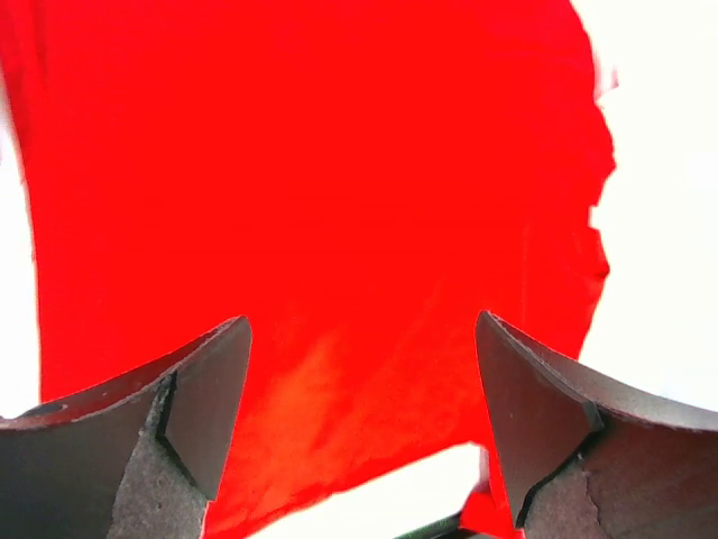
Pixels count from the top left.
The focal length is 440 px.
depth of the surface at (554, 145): 509 millimeters
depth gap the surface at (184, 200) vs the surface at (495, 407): 183 millimeters
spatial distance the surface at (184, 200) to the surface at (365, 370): 212 millimeters
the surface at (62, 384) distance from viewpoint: 282 millimeters
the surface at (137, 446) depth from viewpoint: 76 millimeters
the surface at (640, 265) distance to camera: 640 millimeters
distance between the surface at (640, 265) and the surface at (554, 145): 264 millimeters
